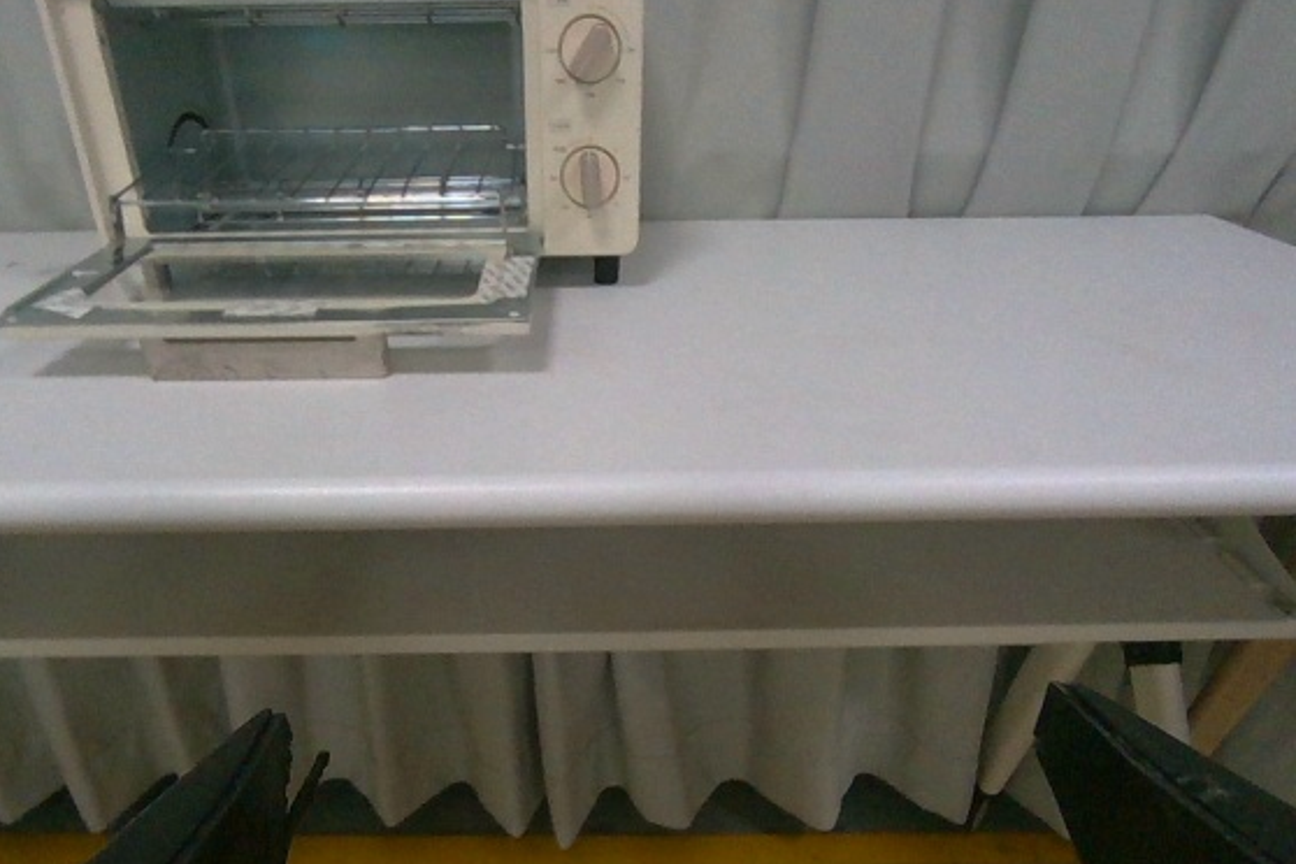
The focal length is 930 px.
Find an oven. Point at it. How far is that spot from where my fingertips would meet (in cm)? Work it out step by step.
Where the fingertips would meet: at (627, 716), depth ≈ 10.0 cm
Oven: at (577, 103), depth ≈ 61.8 cm
Forward = object depth - fingertip depth = 61.8 - 10.0 = 51.8 cm
Right of the fingertips ≈ 0.7 cm
Down from the fingertips ≈ -29.4 cm
Distance = sqrt(forward^2 + right^2 + down^2) = sqrt(51.8^2 + 0.7^2 + (-29.4)^2) = 59.6 cm
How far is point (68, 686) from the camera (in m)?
0.955
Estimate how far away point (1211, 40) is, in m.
0.708
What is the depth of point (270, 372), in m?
0.529
